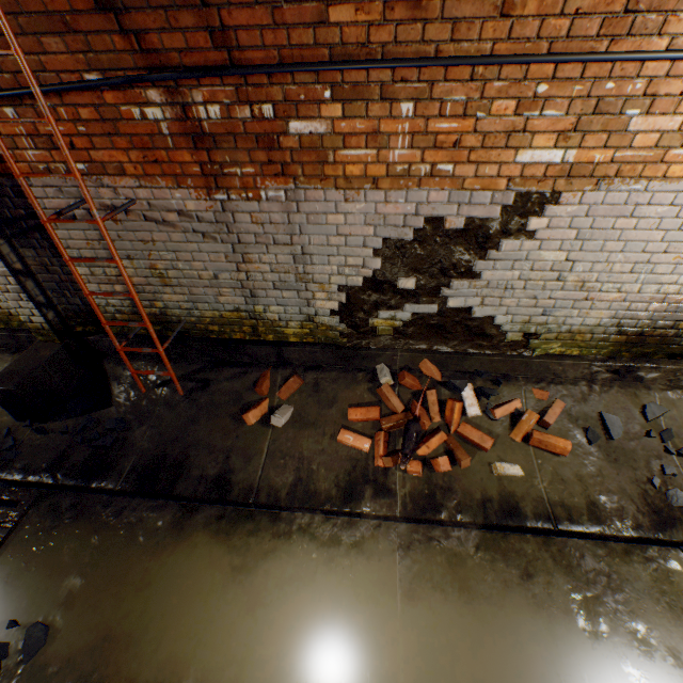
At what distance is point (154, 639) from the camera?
2.36m

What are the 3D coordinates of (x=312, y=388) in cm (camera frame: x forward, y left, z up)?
(359, 31, -50)

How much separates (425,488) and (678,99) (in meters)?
3.17

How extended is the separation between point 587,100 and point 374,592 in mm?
3606

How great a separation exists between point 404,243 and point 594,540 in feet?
9.44

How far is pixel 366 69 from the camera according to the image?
206 centimetres

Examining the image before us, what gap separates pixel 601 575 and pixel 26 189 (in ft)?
16.5

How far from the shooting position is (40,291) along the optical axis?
11.3 feet

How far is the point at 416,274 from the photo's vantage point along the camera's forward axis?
3020mm

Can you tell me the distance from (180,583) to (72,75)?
144 inches

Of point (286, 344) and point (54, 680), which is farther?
point (286, 344)

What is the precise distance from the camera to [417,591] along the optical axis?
2539mm

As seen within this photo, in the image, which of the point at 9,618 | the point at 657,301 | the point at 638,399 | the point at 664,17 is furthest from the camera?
the point at 638,399

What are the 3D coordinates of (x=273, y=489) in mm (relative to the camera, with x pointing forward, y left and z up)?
(3029, 601, -1311)

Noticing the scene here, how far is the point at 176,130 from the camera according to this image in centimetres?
244

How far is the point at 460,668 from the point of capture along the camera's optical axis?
7.28ft

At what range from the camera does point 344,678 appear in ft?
7.20

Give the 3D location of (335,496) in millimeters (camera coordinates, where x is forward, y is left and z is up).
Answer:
(2967, 51, -1349)

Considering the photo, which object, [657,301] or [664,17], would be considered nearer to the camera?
[664,17]

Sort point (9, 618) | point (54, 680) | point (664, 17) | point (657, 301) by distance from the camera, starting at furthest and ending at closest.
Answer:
point (657, 301) > point (9, 618) > point (54, 680) > point (664, 17)

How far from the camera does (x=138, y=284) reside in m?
3.39

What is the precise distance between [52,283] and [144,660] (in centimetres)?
340

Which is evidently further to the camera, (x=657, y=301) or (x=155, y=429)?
(x=155, y=429)
